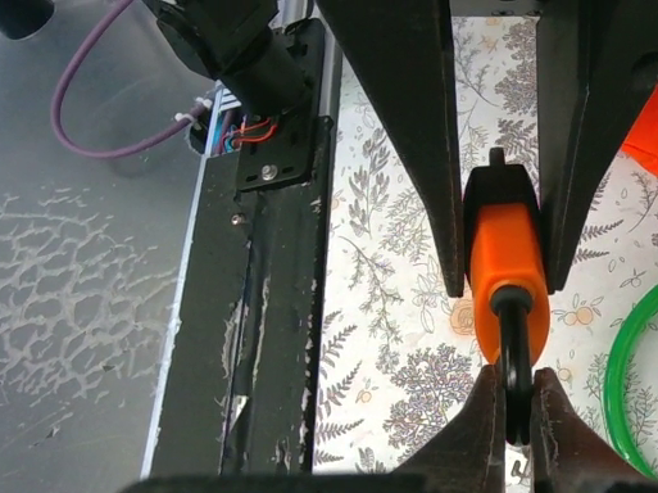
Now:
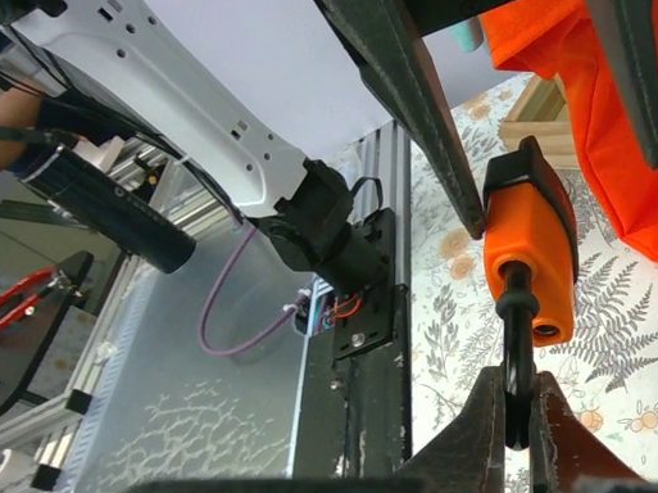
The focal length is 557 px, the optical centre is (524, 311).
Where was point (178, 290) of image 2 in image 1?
[29, 64]
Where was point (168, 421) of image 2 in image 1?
[18, 228]
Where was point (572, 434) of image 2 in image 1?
on the gripper
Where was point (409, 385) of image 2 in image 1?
[326, 235]
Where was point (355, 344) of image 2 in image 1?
[265, 177]
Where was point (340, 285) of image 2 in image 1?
[250, 103]
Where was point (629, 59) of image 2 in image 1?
moved
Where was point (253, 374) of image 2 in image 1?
[133, 189]
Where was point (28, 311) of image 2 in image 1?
out of view
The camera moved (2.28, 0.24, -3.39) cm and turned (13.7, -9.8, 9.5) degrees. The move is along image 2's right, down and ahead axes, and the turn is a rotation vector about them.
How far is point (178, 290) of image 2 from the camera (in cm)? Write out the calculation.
Match in image 1: (29, 64)
Lens distortion: too large to triangulate
Depth by eye ≈ 80.7 cm
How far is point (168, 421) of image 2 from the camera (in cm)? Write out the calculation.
Match in image 1: (18, 228)
Lens distortion: too large to triangulate
Depth by eye ≈ 63.9 cm
